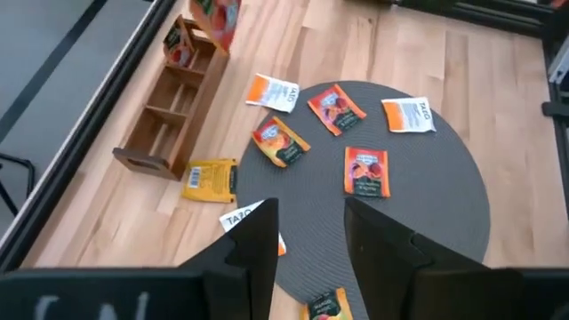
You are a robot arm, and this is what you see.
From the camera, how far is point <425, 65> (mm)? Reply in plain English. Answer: The distance from the camera to point <425, 65> is 528 millimeters.
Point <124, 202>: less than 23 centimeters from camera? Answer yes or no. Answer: no
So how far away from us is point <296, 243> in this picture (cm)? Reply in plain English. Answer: From the lens, point <296, 243> is about 38.9 centimeters away.
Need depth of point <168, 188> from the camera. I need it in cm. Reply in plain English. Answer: Point <168, 188> has a depth from the camera of 40.9 centimeters.
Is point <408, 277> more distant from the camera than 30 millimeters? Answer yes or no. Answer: yes
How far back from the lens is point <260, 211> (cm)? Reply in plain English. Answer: Point <260, 211> has a depth from the camera of 9.3 centimeters.
